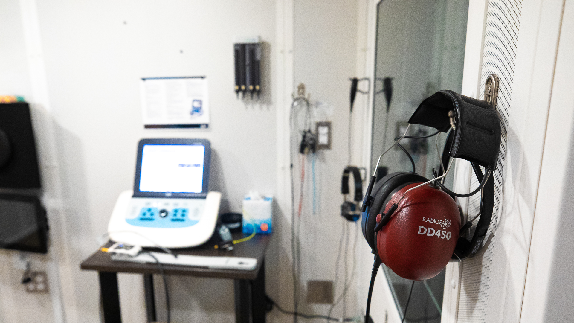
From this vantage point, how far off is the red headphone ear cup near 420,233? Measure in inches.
14.1 in
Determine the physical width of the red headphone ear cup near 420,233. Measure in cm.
7.5 cm
